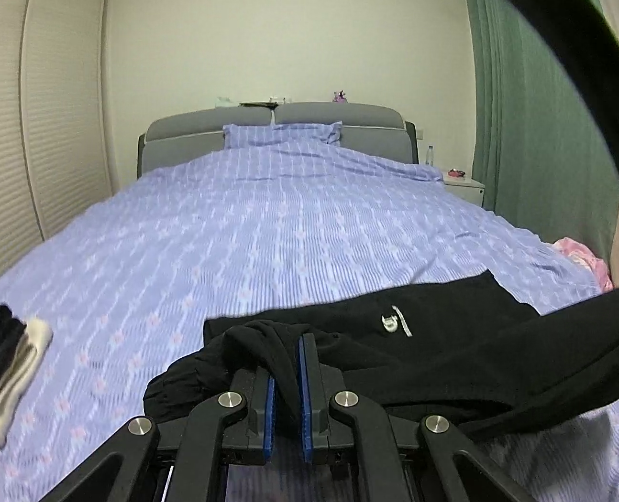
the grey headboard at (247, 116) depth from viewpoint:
163 cm
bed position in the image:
(291, 230)
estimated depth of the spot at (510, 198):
147 cm
